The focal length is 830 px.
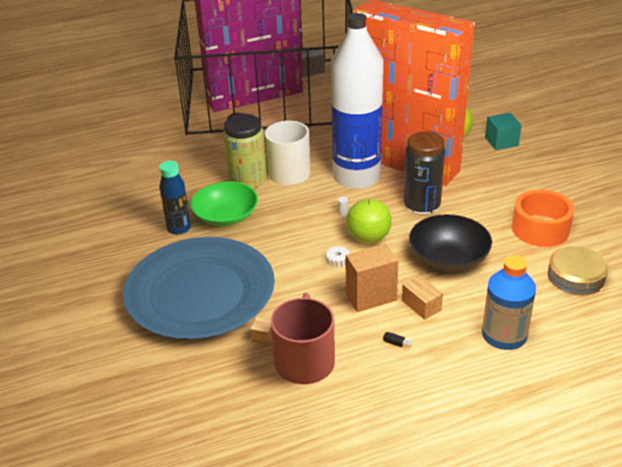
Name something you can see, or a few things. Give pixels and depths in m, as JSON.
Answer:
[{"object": "bottle", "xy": [509, 305], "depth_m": 1.146}, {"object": "block", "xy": [422, 297], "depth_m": 1.237}, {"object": "can", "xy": [578, 271], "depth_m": 1.274}, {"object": "jar", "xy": [245, 150], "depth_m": 1.469}]

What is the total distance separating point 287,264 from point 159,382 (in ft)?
1.00

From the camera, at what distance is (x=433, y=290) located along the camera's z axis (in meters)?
1.25

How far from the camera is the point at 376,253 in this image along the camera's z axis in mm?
1247

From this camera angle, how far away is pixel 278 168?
1520 millimetres

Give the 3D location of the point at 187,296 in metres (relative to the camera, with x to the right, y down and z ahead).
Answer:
(-0.193, 0.099, 1.301)

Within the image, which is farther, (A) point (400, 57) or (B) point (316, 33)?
(B) point (316, 33)

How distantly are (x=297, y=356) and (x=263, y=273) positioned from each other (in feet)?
0.75

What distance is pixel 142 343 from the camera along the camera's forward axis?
4.034ft

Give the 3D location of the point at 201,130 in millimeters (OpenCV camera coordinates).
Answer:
(-225, -211, 1702)

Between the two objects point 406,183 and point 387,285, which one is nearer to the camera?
point 387,285

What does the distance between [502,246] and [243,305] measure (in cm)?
43.6

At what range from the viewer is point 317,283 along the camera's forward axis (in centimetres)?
132.3

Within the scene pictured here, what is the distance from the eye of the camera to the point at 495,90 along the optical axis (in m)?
1.78

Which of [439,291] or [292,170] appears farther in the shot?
[292,170]

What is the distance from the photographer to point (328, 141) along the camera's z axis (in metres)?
1.65

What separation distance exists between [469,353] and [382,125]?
1.647 ft

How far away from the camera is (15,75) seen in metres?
1.93
